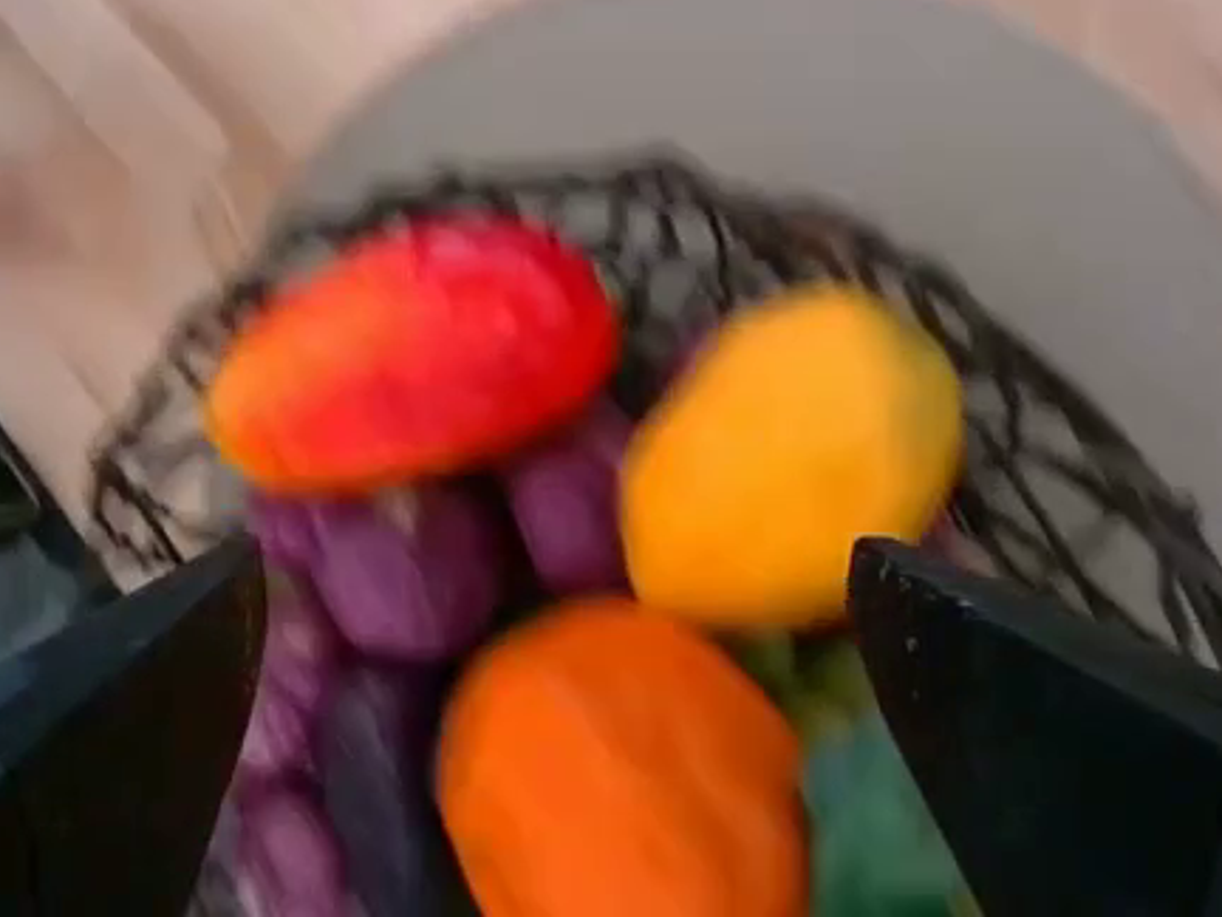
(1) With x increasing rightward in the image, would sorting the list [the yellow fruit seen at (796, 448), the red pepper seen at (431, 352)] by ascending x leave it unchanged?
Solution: No.
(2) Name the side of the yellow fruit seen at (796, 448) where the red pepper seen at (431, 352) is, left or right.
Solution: Left.
